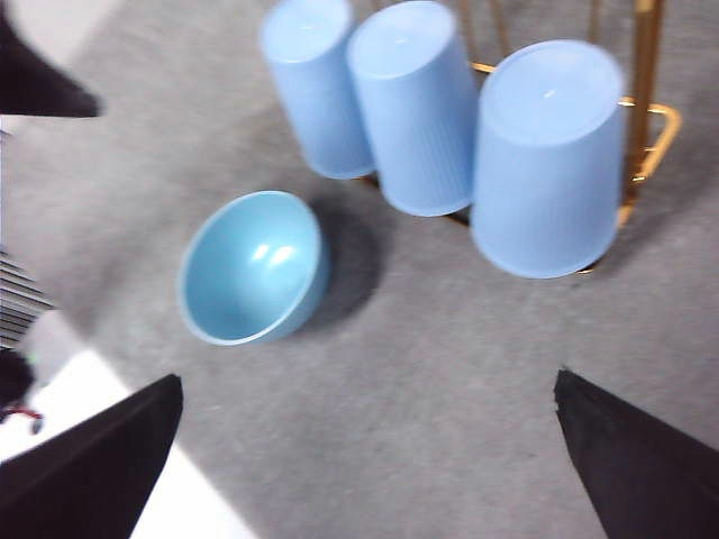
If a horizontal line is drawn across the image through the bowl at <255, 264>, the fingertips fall below it.
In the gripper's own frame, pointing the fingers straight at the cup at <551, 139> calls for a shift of 7 cm right and 5 cm up.
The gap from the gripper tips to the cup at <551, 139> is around 14 cm.
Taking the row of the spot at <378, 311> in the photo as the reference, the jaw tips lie below it.
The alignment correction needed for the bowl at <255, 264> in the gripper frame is 9 cm left and 8 cm down.
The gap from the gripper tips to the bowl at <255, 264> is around 31 cm.
